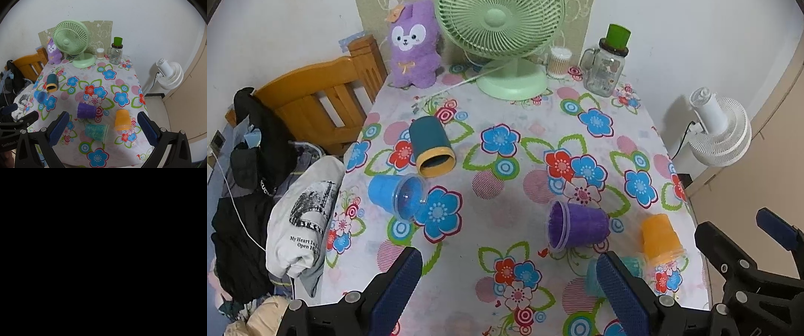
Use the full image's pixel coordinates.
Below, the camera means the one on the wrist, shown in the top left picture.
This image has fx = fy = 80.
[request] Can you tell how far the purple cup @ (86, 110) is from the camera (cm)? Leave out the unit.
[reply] 28.8
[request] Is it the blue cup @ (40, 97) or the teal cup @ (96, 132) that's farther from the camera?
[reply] blue cup
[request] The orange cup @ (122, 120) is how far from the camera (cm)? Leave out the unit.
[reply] 26.5
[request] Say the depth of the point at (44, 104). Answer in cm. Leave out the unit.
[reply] 35.1
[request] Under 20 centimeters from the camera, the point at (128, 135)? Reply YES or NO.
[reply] NO
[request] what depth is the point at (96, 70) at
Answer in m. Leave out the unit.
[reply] 0.518
